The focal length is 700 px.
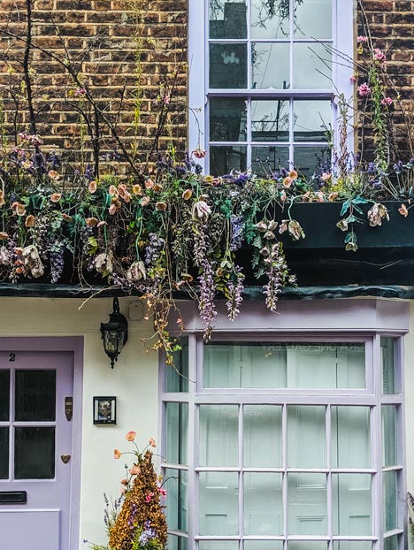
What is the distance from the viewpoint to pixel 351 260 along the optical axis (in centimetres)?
500

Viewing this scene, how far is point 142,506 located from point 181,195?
6.92 feet

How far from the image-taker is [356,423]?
4.98m

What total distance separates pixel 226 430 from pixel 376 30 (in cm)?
323

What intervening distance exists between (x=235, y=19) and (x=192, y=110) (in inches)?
34.9

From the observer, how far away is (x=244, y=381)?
5051 mm

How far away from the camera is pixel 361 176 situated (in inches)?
194

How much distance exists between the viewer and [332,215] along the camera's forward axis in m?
4.83

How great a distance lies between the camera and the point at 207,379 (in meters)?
5.05

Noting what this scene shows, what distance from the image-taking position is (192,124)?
5.43 m

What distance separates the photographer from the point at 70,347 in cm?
536

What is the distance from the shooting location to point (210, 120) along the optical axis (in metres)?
5.51

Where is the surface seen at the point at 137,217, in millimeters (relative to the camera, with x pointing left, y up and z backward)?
(464, 380, -4718)

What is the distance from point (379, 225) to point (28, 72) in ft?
9.29

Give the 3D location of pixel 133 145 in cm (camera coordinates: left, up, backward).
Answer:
(54, 95, -523)

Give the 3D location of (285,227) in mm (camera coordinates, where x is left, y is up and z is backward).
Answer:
(-527, 317, -4729)

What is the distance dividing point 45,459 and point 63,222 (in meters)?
1.90

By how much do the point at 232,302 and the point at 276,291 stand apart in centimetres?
31
